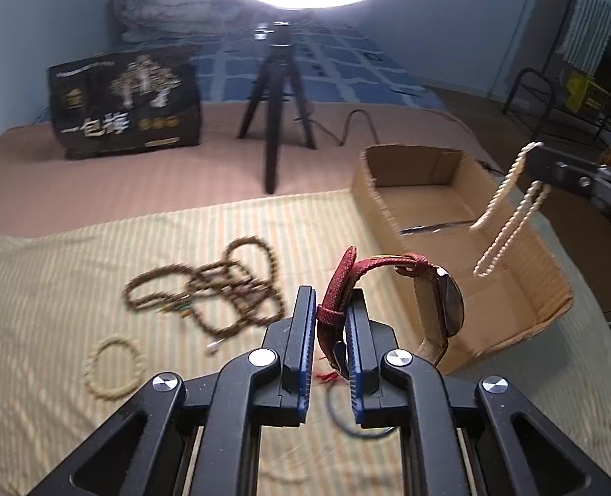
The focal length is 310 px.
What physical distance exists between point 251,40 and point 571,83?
1987mm

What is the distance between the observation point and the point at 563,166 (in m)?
0.109

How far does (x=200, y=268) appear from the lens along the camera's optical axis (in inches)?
11.42

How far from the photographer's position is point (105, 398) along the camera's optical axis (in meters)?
0.200

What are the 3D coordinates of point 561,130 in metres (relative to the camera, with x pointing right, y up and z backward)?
(1.897, 0.831, -1.639)

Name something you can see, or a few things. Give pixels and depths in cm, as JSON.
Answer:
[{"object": "box", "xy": [429, 161], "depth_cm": 38.5}]

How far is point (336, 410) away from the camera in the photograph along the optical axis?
226mm

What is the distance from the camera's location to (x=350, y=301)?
11.2 cm

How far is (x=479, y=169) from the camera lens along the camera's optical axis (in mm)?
361

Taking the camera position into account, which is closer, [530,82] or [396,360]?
[396,360]

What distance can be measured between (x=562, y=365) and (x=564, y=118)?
2558 mm

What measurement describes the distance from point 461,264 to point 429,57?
5.678ft

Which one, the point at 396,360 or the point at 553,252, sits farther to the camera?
the point at 553,252

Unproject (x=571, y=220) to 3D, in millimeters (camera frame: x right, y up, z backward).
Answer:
(1137, 86, -988)

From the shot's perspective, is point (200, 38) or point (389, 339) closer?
point (389, 339)

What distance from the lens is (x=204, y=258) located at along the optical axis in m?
0.303

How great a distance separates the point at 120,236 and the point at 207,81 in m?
0.454

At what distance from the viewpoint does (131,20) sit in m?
0.716
